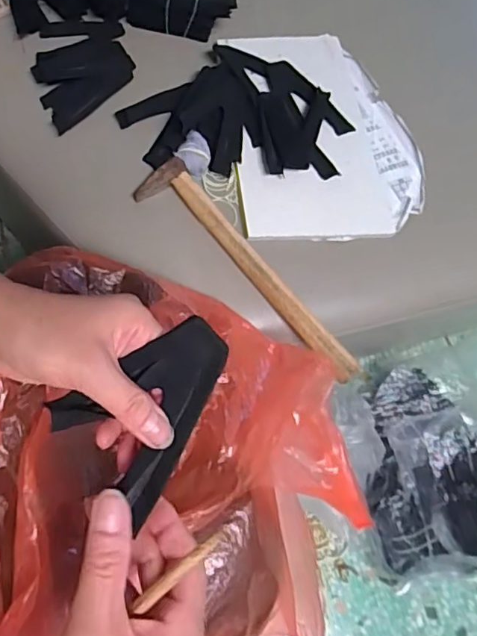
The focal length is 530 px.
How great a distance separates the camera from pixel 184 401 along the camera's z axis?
0.316 meters

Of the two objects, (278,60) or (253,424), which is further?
(278,60)

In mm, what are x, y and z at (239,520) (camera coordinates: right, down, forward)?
(-7, 135, 424)

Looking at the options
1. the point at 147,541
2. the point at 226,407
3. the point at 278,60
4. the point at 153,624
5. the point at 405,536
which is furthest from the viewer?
the point at 405,536

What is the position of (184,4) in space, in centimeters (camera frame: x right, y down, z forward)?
(-6.9, -40.2, 61.0)

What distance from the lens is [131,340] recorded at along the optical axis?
1.020 feet

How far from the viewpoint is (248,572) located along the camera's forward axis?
1.396 feet

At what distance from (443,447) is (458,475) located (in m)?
0.037

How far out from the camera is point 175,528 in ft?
1.031

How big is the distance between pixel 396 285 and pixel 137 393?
442 millimetres

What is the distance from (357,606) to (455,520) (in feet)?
0.596

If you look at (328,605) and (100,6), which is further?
(328,605)

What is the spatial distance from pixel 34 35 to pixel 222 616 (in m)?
0.650

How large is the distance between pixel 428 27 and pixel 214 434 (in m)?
0.861

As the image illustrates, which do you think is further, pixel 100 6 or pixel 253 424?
pixel 100 6

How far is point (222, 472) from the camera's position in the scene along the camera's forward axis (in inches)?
16.30

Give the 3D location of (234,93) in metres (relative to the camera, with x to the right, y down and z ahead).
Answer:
(-0.007, -0.275, 0.611)

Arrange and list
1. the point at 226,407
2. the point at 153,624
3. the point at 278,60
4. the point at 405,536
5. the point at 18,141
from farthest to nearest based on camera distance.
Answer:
the point at 405,536
the point at 278,60
the point at 18,141
the point at 226,407
the point at 153,624

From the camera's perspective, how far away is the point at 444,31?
937mm

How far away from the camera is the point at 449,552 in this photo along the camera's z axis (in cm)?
88.5

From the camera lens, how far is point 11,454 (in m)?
0.390

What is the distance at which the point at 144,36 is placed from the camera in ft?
2.135

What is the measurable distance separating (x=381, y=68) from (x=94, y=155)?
24.30 inches
